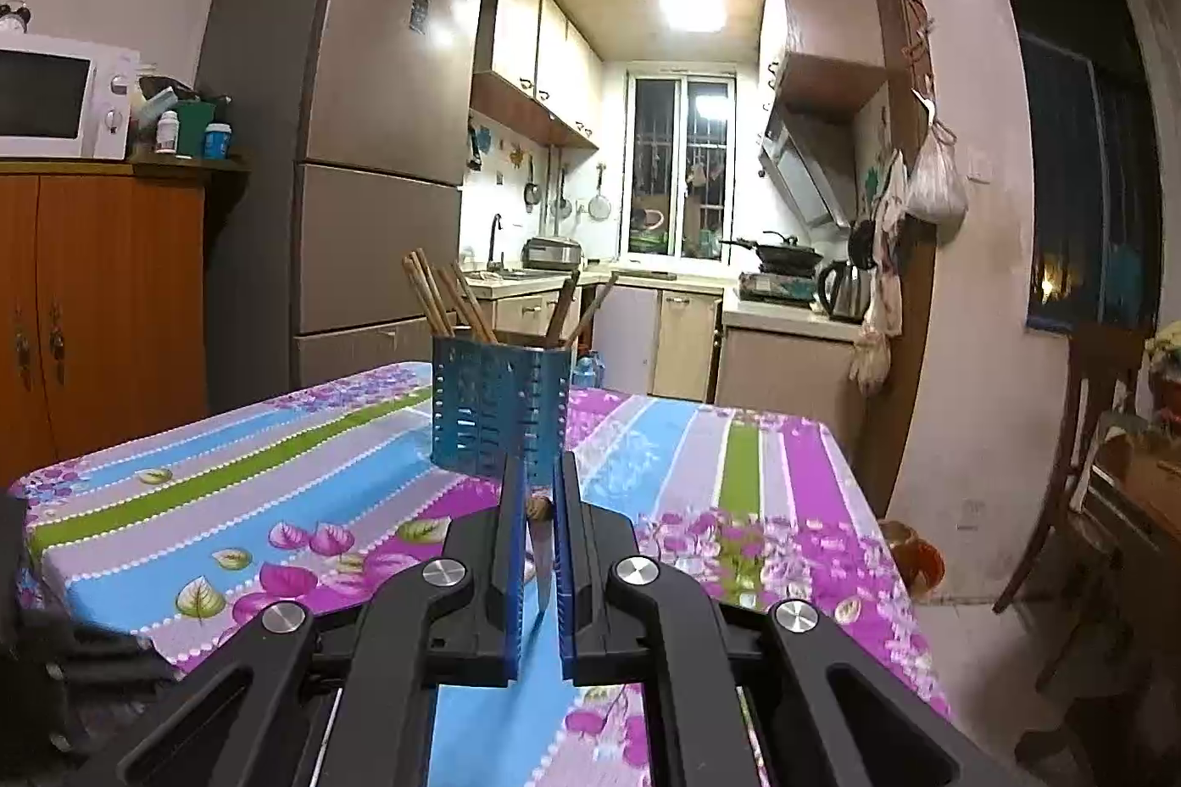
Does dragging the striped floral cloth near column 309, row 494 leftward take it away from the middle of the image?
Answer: Yes.
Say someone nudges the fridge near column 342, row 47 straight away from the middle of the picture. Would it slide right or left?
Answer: Left.
